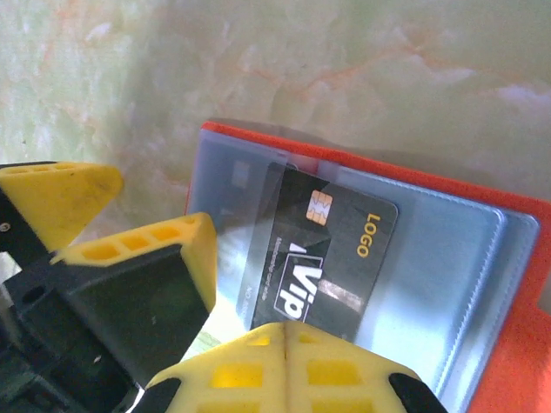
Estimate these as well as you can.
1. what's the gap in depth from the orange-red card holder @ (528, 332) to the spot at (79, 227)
About 103mm
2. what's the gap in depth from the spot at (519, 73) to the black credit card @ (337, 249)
About 34mm
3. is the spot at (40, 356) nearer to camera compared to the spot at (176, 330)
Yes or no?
Yes
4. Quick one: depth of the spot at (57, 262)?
About 102mm
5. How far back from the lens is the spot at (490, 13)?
About 100mm
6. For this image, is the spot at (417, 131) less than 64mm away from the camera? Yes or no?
No
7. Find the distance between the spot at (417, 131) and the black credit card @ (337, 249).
About 51mm
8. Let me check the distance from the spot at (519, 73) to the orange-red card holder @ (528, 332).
About 77mm
